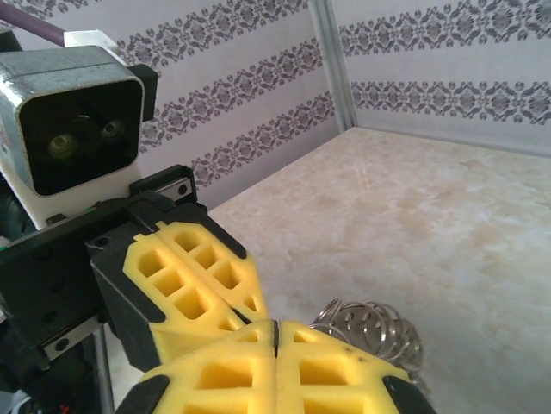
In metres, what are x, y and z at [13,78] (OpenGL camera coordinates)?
(-0.074, 0.037, -0.095)

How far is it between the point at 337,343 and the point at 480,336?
13.19 inches

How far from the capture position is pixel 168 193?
18.0cm

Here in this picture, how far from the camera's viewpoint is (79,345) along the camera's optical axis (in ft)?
1.547

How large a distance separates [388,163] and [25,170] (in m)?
0.651

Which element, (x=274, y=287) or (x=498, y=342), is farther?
(x=274, y=287)

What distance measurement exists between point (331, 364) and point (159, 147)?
71.8 centimetres

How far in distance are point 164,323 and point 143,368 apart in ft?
0.139

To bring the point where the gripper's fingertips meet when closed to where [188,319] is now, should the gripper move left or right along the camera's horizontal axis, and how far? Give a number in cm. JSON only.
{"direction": "left", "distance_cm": 3.1}

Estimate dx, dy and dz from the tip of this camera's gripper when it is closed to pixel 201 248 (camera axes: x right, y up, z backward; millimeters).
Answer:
(-31, 20, -47)

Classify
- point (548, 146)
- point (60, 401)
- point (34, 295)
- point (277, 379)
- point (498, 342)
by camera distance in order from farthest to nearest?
point (548, 146), point (60, 401), point (498, 342), point (34, 295), point (277, 379)

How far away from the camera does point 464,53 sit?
0.591m

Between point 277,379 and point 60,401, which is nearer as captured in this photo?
point 277,379

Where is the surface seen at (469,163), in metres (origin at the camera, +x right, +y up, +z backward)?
(0.337, 0.082, -0.584)

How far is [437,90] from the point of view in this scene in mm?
670

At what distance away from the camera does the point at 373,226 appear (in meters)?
0.531

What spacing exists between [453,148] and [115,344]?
0.670 m

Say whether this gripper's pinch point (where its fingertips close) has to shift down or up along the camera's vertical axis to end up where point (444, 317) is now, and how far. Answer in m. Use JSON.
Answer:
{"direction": "down", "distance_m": 0.081}

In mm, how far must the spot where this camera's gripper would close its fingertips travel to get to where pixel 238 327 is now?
30

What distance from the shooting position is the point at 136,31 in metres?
0.632

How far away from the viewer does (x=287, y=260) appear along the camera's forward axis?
1.741 ft

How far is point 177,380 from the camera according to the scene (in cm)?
6.2

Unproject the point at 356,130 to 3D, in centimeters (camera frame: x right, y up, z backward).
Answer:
(20.8, 20.5, -86.8)

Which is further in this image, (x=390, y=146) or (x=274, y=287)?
(x=390, y=146)

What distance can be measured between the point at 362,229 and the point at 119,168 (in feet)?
1.460

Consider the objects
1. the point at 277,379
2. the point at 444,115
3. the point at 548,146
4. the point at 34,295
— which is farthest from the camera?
the point at 444,115

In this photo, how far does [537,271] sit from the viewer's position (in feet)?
1.223
